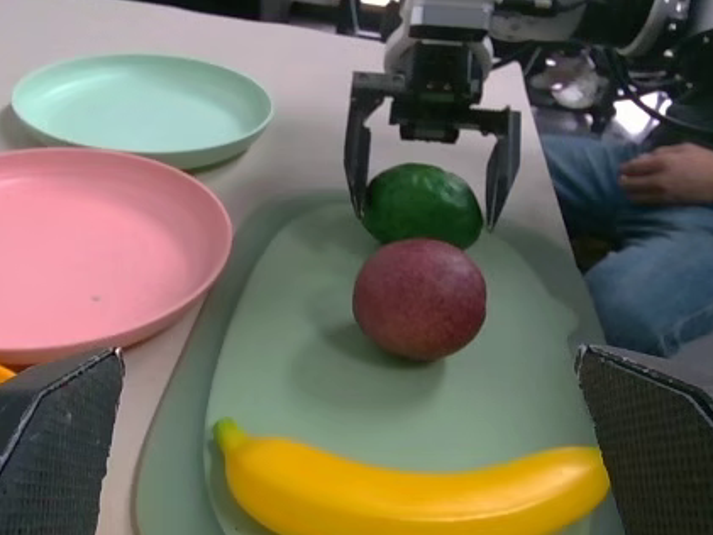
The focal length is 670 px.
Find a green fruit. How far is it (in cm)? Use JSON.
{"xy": [414, 198], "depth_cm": 38.8}
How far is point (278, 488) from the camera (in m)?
0.238
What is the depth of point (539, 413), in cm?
30.8
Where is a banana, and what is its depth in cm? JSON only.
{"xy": [353, 512], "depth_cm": 23.1}
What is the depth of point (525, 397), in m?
0.316
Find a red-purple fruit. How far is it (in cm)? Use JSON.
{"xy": [420, 290], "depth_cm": 30.6}
